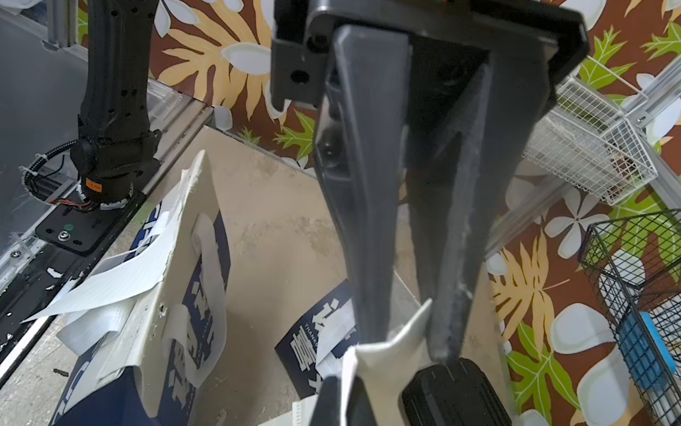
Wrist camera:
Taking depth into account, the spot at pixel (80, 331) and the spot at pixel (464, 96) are 0.320 m apart.
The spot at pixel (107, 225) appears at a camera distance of 0.524 m.
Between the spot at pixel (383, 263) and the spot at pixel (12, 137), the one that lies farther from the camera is the spot at pixel (12, 137).
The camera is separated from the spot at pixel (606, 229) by 0.663 m.
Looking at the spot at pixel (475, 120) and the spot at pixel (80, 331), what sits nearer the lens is the spot at pixel (475, 120).
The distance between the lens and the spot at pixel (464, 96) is 0.115 m.
